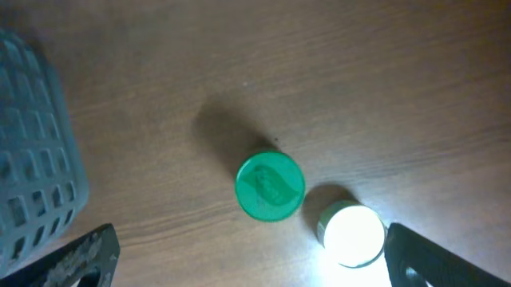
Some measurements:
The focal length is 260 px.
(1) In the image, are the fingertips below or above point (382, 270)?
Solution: above
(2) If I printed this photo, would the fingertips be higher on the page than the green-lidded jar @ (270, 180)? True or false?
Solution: false
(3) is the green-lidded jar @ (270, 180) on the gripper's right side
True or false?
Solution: true
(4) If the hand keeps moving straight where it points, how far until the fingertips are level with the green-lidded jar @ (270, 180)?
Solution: around 0.130 m
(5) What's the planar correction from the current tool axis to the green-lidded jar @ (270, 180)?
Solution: right 0.015 m, down 0.059 m
